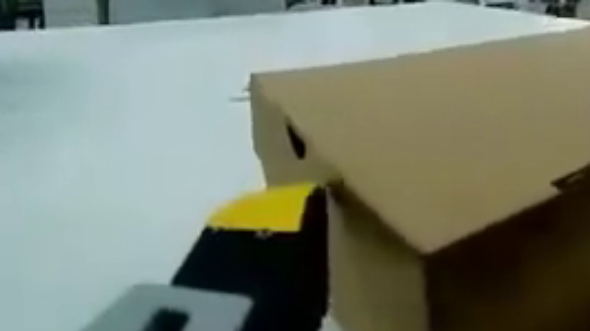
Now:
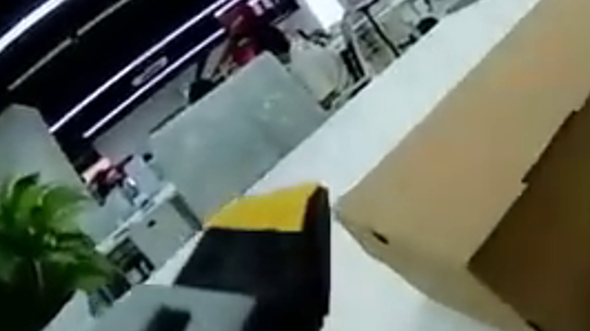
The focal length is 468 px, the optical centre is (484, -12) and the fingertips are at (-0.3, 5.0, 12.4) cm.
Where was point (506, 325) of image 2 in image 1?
out of view
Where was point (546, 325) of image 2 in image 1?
out of view
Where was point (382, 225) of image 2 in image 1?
[307, 124]
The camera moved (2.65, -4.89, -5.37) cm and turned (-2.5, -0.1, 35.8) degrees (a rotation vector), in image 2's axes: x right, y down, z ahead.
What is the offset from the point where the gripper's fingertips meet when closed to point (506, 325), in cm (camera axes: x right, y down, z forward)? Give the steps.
Same point in image 1: out of view, so can't triangulate
Depth by eye ≈ 18.3 cm
Right of the camera ≈ 1.1 cm
Down from the camera ≈ 16.3 cm
From the fingertips = (right, down, depth) − fingertips = (1.1, 16.3, 18.3) − (-0.3, 5.0, 12.4) = (1.4, 11.3, 5.9) cm
If I closed now, would that point be between the fingertips? no
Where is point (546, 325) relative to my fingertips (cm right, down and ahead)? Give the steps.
Same point in image 1: out of view, so can't triangulate
Depth by eye ≈ 15.4 cm
Right of the camera ≈ 2.6 cm
Down from the camera ≈ 13.8 cm
From the fingertips = (right, down, depth) − fingertips = (2.6, 13.8, 15.4) − (-0.3, 5.0, 12.4) = (2.9, 8.8, 3.0) cm
If I closed now, would that point be between the fingertips? no
